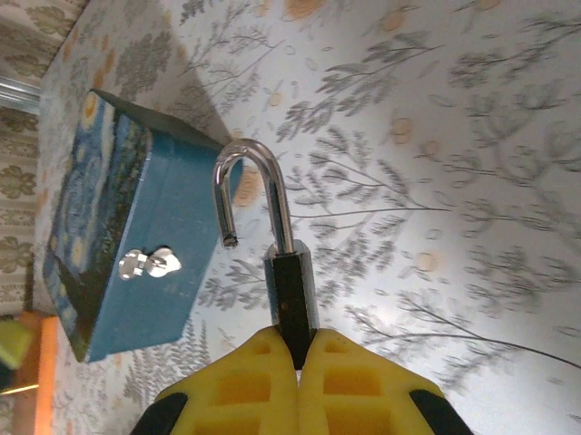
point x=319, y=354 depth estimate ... 7.7 cm
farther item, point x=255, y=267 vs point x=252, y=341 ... Point x=255, y=267
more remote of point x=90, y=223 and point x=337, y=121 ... Point x=90, y=223
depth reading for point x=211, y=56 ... 30.1 cm
